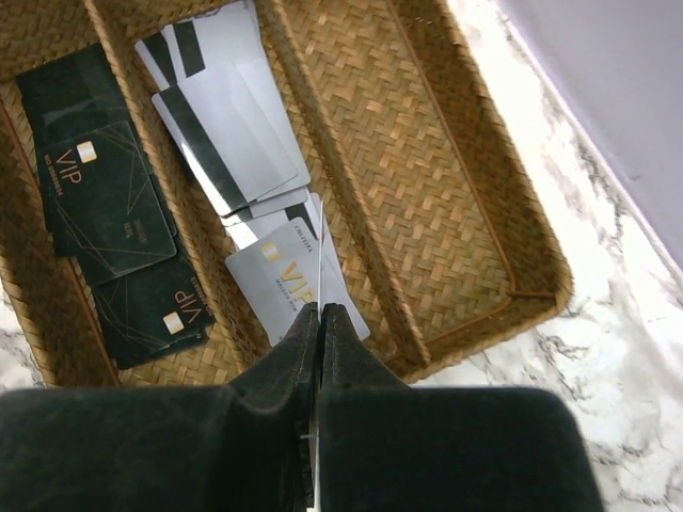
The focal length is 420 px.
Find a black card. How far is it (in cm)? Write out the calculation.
Pixel: (100, 189)
Endpoints: (77, 138), (127, 272)
Apparent size = sqrt((127 - 77)^2 + (272 - 138)^2) = 143 px
True size: about 8.5 cm
Distance = focal length * true size / apparent size = 420 * 8.5 / 143 = 25.0 cm
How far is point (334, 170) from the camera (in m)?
0.241
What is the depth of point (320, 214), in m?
0.259
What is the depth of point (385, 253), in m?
0.209
